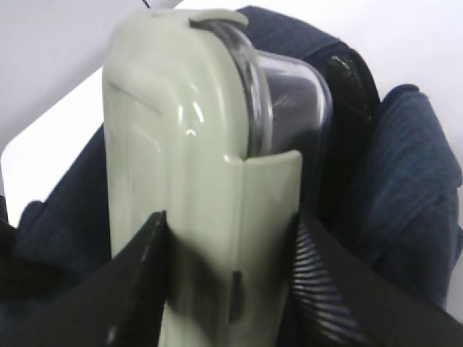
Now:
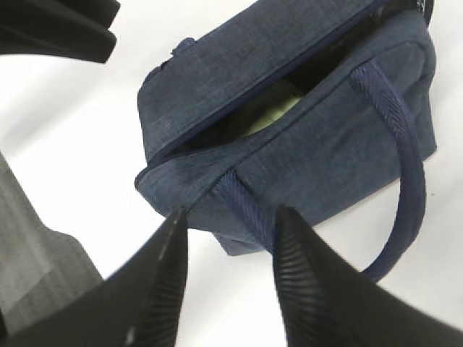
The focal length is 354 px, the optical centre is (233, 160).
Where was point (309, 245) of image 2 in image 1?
on the gripper
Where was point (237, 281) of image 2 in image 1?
out of view
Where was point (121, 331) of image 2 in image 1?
on the gripper
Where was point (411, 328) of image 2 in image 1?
on the gripper
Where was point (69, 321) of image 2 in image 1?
on the gripper
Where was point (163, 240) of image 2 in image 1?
on the gripper
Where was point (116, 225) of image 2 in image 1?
out of view
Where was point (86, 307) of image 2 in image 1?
on the gripper
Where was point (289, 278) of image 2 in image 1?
on the gripper
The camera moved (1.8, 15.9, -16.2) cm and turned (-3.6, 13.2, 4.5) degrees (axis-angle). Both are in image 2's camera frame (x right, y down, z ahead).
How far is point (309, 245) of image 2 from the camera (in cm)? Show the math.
Same point in image 1: it moves with the camera, so can't triangulate
Estimated depth ≈ 9.2 cm
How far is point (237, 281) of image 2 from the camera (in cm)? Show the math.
Same point in image 1: out of view, so can't triangulate
Estimated depth ≈ 36.8 cm
